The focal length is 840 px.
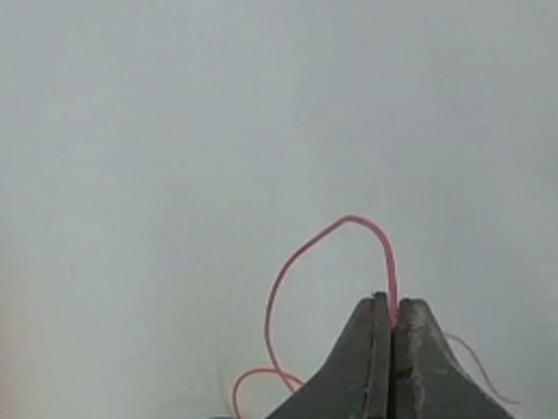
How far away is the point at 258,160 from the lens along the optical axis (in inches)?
22.70

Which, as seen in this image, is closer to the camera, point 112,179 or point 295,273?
point 295,273

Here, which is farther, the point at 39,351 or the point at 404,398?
the point at 39,351

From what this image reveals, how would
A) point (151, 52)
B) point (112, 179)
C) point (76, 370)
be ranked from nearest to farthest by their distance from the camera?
point (76, 370) < point (112, 179) < point (151, 52)

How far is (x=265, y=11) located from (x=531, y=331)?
0.993 ft

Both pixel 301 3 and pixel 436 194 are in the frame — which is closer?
pixel 436 194

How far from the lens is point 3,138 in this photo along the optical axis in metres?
0.597

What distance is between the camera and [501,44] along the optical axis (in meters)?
0.606

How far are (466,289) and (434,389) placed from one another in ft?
1.452

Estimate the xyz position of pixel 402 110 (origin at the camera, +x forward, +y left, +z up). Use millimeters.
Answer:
(586, -87, 70)

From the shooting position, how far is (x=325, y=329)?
1.718ft

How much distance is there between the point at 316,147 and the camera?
1.896ft

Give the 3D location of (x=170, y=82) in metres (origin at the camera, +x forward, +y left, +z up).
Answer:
(0.607, 0.074, 0.089)

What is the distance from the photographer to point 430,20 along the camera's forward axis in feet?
2.027

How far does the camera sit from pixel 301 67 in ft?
1.989

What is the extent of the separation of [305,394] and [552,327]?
1.473 ft

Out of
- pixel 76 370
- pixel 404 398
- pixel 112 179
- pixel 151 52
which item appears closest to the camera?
pixel 404 398

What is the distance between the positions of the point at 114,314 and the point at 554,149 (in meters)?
0.312

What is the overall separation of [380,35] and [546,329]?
246mm

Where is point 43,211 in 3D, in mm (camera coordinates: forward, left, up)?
(572, 150, -1)

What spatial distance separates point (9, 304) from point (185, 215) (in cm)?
11.9

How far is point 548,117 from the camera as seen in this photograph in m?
0.577

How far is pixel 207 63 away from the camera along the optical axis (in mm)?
612
